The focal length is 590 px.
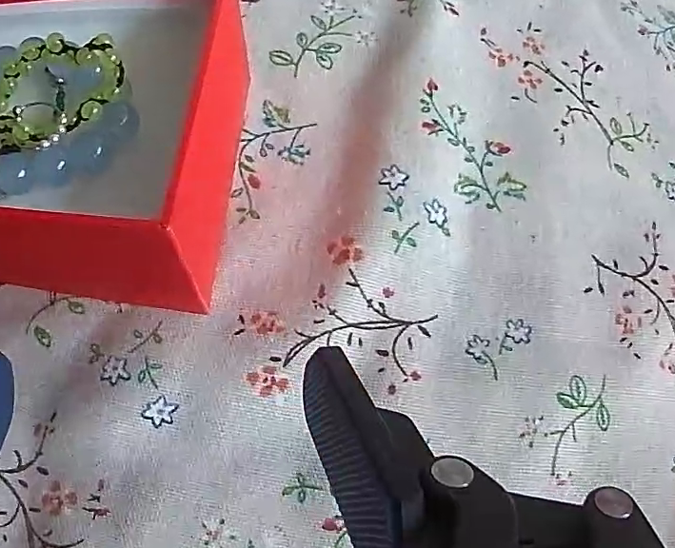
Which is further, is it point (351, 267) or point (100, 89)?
point (351, 267)

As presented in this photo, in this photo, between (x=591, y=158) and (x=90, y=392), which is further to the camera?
(x=591, y=158)

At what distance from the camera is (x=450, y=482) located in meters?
0.083

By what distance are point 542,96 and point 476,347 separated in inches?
4.24

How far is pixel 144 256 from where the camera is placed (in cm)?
13.6

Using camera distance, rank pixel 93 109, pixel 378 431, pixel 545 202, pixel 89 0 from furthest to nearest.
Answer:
pixel 545 202
pixel 89 0
pixel 93 109
pixel 378 431

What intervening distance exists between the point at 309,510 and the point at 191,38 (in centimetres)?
14.1

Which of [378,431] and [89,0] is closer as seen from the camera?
[378,431]

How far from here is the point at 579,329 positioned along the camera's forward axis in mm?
183

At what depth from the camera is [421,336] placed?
0.178m

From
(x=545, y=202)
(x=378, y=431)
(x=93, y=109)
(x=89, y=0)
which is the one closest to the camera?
(x=378, y=431)

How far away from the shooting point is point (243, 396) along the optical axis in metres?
0.165

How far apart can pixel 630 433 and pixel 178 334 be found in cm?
15.1

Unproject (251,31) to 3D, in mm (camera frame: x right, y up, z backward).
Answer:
(-31, 97, -221)

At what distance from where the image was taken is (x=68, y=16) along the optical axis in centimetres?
16.6

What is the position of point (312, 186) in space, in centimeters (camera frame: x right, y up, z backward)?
(-0.8, 2.9, -19.5)

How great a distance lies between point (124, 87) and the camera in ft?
0.488

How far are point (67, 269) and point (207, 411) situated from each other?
0.057 meters

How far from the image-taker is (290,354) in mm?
170

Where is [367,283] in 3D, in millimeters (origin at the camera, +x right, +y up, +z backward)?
(9, -3, -180)

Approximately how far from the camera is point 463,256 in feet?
0.625

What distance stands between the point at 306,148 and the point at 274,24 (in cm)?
6.2

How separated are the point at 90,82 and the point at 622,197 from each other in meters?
0.191
